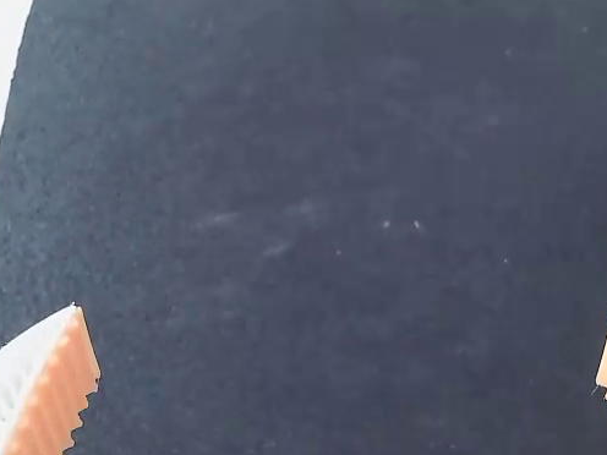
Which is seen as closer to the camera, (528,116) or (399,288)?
(399,288)

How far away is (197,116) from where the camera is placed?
486 millimetres

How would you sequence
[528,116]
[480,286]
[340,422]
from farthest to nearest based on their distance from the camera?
[528,116], [480,286], [340,422]

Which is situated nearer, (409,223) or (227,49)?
(409,223)

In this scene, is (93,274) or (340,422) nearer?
(340,422)

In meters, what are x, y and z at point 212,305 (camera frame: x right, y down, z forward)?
(-0.057, 0.048, 0.412)

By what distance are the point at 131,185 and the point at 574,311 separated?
0.309 metres

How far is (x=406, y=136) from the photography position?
464 millimetres

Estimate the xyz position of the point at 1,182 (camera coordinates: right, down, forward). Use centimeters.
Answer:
(-23.6, -3.3, 47.1)

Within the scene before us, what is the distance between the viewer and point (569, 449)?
0.350 metres

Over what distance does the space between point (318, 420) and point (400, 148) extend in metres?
0.195

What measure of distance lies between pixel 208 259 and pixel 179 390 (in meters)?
0.088

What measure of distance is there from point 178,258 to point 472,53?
0.273m

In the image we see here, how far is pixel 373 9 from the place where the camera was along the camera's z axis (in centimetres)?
53.1

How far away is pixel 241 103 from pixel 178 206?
3.73 inches

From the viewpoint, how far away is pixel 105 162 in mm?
472

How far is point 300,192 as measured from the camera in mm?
448

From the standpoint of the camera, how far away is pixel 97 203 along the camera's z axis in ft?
1.490

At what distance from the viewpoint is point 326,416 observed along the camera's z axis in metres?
0.374

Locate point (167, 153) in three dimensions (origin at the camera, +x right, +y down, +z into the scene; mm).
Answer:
(-98, -52, 471)

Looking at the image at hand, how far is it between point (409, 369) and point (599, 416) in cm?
12.1

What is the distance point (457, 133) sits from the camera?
463 mm

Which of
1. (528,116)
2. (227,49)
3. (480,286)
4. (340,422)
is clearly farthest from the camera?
(227,49)
